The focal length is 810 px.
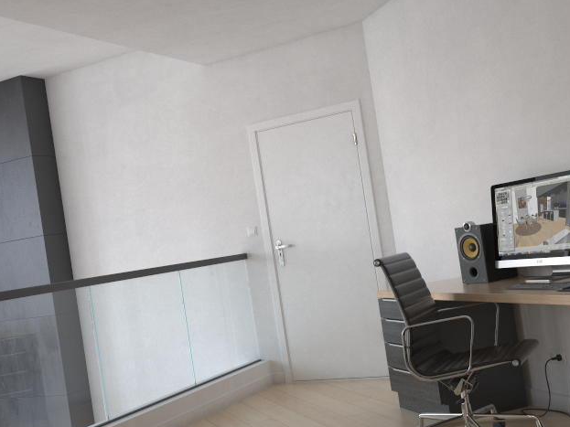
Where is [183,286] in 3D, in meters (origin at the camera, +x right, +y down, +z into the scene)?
(-0.74, 0.53, 5.83)

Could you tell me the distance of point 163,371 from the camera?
17.9 feet

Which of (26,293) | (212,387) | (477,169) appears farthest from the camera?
(212,387)

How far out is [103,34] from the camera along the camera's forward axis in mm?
5427

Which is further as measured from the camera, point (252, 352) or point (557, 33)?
point (252, 352)

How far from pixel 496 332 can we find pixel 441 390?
54 cm

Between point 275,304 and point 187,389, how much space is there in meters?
1.21

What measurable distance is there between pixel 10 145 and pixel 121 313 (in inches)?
117

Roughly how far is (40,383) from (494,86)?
307 centimetres

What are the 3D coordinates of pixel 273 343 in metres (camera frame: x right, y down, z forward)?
(-0.10, 1.06, 6.62)

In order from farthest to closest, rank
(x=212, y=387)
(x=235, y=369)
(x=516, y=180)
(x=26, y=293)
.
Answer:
(x=235, y=369)
(x=212, y=387)
(x=516, y=180)
(x=26, y=293)

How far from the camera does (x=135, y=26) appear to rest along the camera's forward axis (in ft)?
17.7

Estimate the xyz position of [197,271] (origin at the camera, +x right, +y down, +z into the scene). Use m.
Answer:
(-0.66, 0.43, 6.02)

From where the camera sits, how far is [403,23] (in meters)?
5.63

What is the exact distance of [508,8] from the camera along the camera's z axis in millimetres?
4553

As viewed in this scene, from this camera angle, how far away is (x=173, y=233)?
7.01 m

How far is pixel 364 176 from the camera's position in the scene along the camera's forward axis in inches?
245

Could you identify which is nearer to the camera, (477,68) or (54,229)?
(477,68)

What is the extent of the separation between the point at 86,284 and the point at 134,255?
2361 mm

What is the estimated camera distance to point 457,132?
17.0 feet

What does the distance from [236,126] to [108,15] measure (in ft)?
6.18

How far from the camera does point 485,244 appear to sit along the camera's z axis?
4.61m
